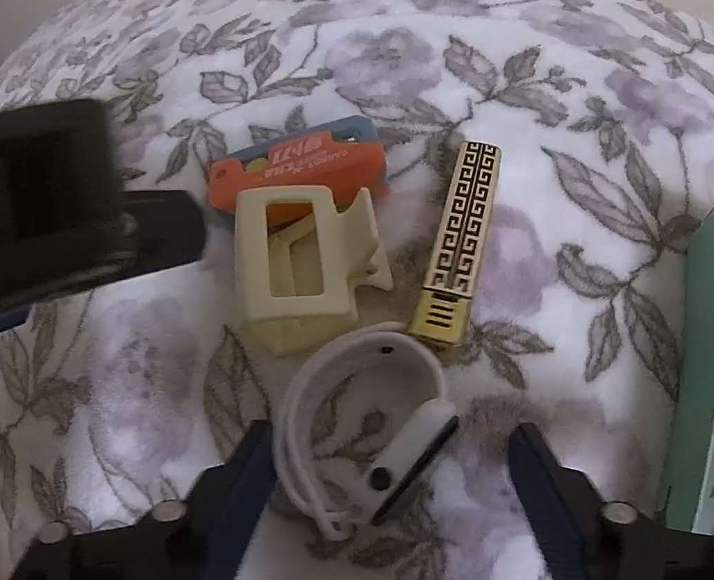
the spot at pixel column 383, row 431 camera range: 12.9 cm
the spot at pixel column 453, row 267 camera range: 13.4 cm
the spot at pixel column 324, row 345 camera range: 14.2 cm
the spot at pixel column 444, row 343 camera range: 13.1 cm
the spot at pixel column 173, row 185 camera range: 19.4 cm
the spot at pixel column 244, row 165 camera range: 16.5 cm
